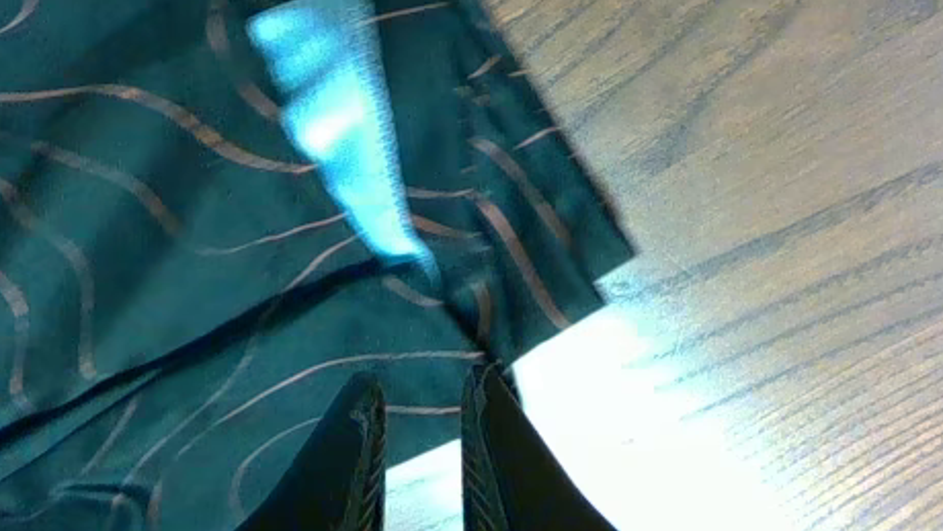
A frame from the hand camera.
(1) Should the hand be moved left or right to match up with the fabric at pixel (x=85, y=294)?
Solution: Easy: left.
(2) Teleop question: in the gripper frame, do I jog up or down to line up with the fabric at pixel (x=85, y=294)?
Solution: You'd move down.
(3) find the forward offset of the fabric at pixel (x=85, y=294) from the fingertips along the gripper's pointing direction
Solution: 2.9 inches along the approach axis.
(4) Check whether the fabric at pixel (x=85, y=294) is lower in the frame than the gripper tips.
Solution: No.
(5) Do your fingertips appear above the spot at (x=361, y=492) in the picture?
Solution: Yes.
